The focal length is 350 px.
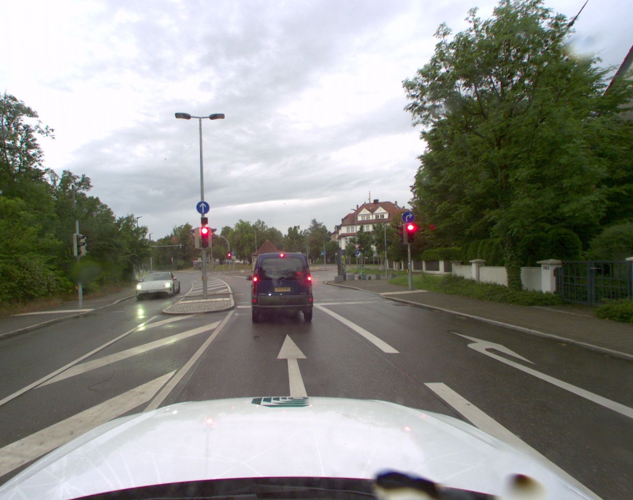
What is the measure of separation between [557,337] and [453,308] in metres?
3.94

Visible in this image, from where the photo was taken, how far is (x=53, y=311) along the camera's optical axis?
13.4 metres

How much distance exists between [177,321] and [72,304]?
11.1m

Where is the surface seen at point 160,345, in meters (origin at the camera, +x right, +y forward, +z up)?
(-3.11, 6.52, -1.86)

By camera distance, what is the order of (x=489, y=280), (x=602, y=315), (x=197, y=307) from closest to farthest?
(x=602, y=315), (x=197, y=307), (x=489, y=280)

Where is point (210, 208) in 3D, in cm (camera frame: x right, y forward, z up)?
(-480, 1523, 183)

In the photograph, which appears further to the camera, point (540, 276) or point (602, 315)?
point (540, 276)

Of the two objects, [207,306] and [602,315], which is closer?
[602,315]

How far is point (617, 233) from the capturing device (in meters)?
12.0

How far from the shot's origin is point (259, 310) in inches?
364

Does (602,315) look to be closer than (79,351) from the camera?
No

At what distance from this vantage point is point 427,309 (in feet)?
38.2

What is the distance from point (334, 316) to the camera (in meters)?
9.98

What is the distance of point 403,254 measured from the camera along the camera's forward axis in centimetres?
4657

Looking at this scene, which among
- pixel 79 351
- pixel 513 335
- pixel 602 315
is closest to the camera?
pixel 79 351

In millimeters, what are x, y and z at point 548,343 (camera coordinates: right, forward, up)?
(4189, 6946, -1705)

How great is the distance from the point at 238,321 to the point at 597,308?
8.52 meters

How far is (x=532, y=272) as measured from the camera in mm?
12154

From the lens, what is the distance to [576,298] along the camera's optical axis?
10.9 m

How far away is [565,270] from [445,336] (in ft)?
21.1

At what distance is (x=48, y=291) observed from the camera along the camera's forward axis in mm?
16384

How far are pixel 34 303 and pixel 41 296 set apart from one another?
20.0 inches

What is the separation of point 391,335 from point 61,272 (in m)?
17.8
